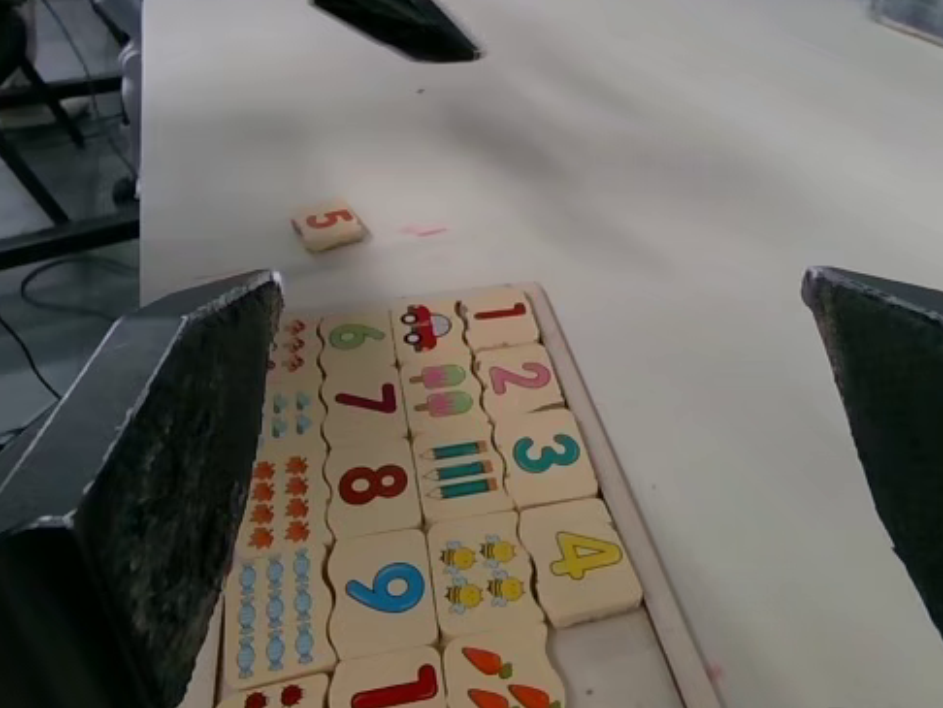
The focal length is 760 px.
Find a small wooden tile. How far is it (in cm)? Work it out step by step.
Position in the image: (585, 575)
Endpoints: (564, 503), (597, 617)
Apparent span = √((597 − 564)² + (617 − 503)²) = 119 px
Physical span ≈ 3.4 cm
Depth = focal length × physical span ÷ apparent span = 760 × 3.4 ÷ 119 = 21.7 cm
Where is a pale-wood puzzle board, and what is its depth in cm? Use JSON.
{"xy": [629, 662], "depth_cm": 19.1}
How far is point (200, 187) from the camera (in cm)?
41.2
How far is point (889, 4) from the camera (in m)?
0.588
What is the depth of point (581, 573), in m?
0.208
